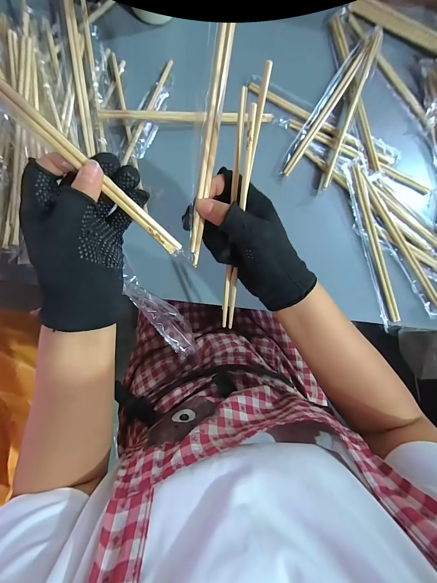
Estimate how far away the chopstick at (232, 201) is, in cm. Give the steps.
Edge pixels: (242, 86), (224, 327)
Real span: about 25.2 cm
Apparent span = sqrt((242 - 224)^2 + (327 - 86)^2) = 242 px
Focal length: about 260 px
Distance from the camera = focal length * real span / apparent span = 260 * 25.2 / 242 = 27.1 cm
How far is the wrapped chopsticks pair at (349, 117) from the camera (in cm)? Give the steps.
Edge pixels: (379, 27), (324, 189)
Real span: about 25.0 cm
Apparent span = sqrt((379 - 324)^2 + (189 - 27)^2) = 171 px
Distance from the camera = focal length * real span / apparent span = 260 * 25.0 / 171 = 38.0 cm
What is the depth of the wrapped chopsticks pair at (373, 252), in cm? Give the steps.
Edge pixels: (351, 165), (393, 323)
Real span: about 24.4 cm
Apparent span = sqrt((393 - 351)^2 + (323 - 165)^2) = 163 px
Distance from the camera = focal length * real span / apparent span = 260 * 24.4 / 163 = 38.9 cm
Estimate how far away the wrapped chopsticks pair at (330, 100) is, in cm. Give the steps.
Edge pixels: (369, 36), (283, 176)
Real span: about 24.0 cm
Apparent span = sqrt((369 - 283)^2 + (176 - 36)^2) = 164 px
Distance from the camera = focal length * real span / apparent span = 260 * 24.0 / 164 = 38.0 cm
